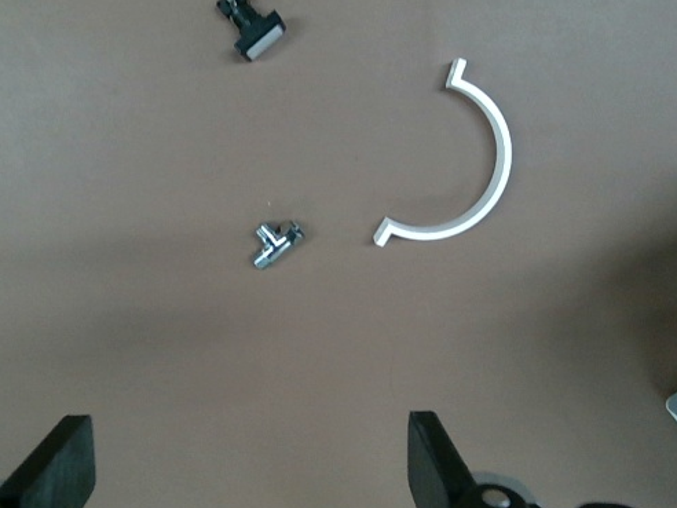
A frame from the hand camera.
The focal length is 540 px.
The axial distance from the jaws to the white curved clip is 37 centimeters.
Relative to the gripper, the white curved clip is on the right.
